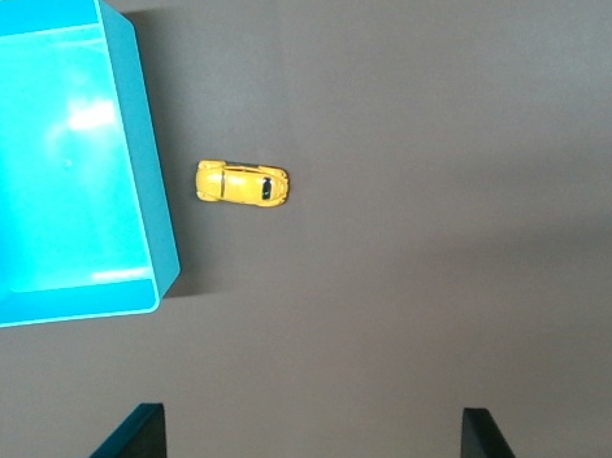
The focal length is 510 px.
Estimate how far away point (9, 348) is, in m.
0.653
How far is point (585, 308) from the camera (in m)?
0.631
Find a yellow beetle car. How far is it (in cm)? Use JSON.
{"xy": [241, 183], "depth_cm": 56.7}
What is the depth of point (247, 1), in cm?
54.8
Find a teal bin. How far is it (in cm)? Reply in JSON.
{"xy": [144, 151], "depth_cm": 53.7}
